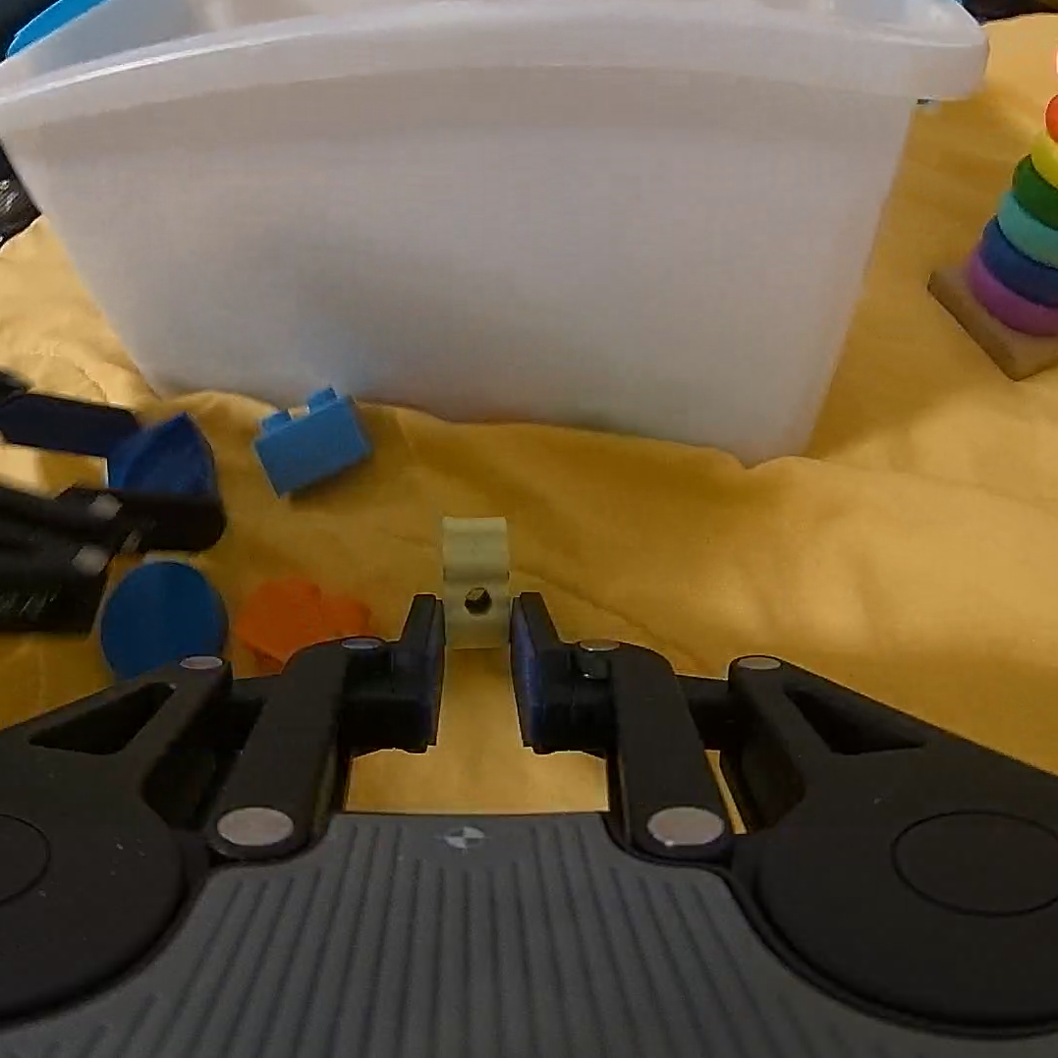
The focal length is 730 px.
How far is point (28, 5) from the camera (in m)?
0.454
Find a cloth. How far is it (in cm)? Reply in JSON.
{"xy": [1032, 563], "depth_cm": 16.6}
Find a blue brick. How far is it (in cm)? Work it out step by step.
Position in the image: (317, 443)
Edge pixels: (262, 464), (357, 418)
Span in the image = √((357 − 262)² + (464 − 418)²) = 106 px
True span ≈ 3.1 cm
Depth = focal length × true span ÷ span in the image = 730 × 3.1 ÷ 106 = 21.3 cm
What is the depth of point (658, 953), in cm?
4.2
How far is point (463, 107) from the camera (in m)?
0.138
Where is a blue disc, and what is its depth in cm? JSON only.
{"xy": [1043, 284], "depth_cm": 20.8}
